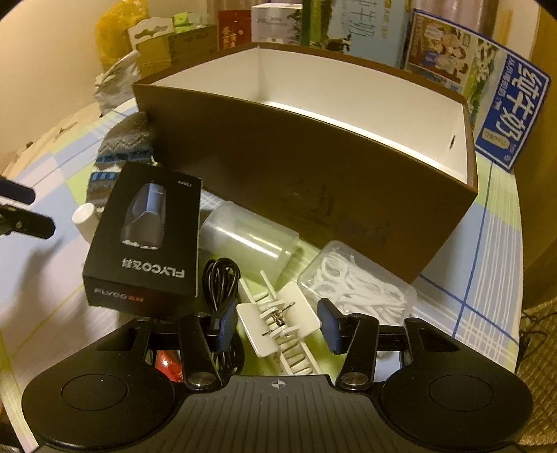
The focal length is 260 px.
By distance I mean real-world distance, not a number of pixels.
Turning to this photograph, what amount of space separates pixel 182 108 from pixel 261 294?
0.178m

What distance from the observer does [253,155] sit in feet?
0.654

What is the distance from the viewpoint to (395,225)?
16.6 centimetres

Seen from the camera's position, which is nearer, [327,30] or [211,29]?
[327,30]

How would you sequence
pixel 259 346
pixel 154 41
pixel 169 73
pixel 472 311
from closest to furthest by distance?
pixel 259 346 → pixel 472 311 → pixel 169 73 → pixel 154 41

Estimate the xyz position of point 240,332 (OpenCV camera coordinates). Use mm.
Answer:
(-27, 68, 182)

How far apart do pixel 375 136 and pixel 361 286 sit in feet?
0.905

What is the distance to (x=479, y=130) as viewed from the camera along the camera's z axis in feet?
1.131

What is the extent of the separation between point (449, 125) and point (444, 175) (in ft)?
0.797

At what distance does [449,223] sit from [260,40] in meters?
0.570

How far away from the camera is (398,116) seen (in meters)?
0.316

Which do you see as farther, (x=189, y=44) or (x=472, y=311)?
(x=189, y=44)

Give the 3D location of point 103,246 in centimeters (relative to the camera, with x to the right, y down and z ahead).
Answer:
(-11.6, 0.4, 14.6)

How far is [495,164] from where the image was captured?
13.82 inches

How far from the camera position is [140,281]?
0.146m

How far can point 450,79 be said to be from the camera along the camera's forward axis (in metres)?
0.326

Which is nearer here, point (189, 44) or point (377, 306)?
point (377, 306)

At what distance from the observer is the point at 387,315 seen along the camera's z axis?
0.167m

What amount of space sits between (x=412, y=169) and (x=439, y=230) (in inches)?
1.81

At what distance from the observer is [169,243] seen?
6.86 inches

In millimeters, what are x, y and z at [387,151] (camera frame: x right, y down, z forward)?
(62, -50, 133)

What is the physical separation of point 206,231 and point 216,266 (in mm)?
40

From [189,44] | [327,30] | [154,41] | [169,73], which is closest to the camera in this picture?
[169,73]
